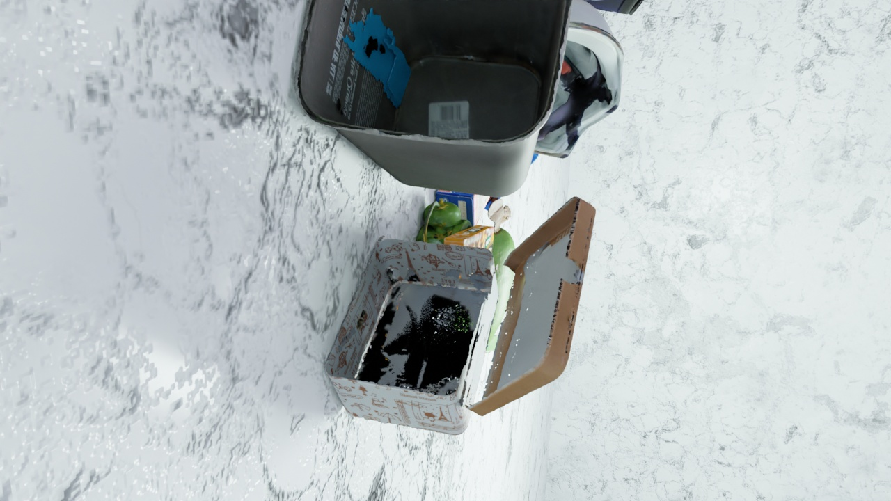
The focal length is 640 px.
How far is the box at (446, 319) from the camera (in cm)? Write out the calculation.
Opposite edges: (335, 336), (573, 336)
True size ≈ 22.2 cm
Size in pixels = 573 − 335 = 238 px
Distance from the camera = focal length × true size ÷ size in pixels = 640 × 22.2 ÷ 238 = 59.7 cm
